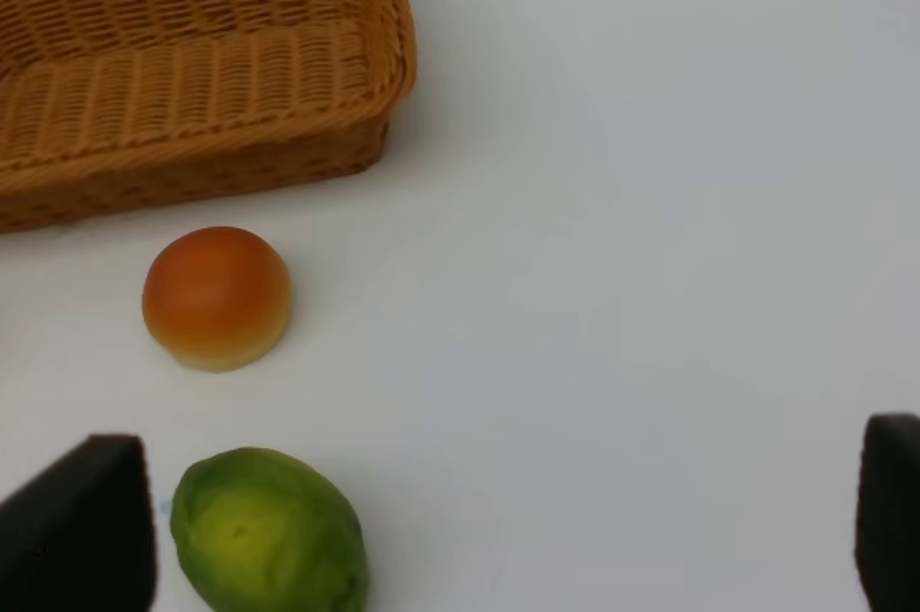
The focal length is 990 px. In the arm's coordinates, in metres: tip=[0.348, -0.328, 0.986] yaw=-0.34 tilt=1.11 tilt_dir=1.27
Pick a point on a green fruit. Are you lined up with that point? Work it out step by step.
Green fruit: at (268, 535)
Where the gripper would land, going straight down: below the picture
Offset right in the picture ≈ -0.093 m
Offset up in the picture ≈ 0.091 m
Picture right, in the arm's axes = (cos(yaw), sin(yaw)) = (cos(-0.34), sin(-0.34)) = (0.943, -0.333)
Picture up, in the arm's axes = (-sin(yaw), cos(yaw)) = (0.333, 0.943)
Move = offset right · picture right + offset up · picture up = -0.093 · (0.943, -0.333) + 0.091 · (0.333, 0.943) = (-0.057, 0.117) m
New position = tip + move = (0.348, -0.328) + (-0.057, 0.117) = (0.291, -0.211) m
Distance to move = √((-0.057)² + 0.117²) = 0.130 m
Lined up (within 0.02 m)? 0.130 ≥ 0.02, so no
